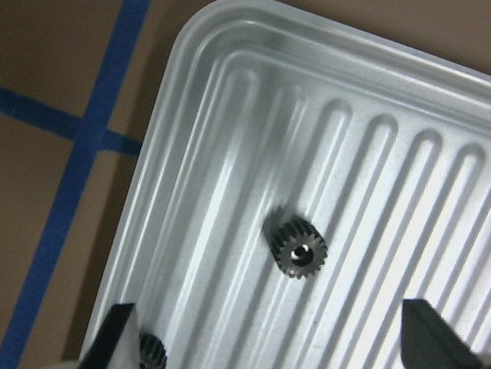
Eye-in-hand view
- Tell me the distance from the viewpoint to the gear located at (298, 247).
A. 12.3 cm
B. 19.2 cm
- B
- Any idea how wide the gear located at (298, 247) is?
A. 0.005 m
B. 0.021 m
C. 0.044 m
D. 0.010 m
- B
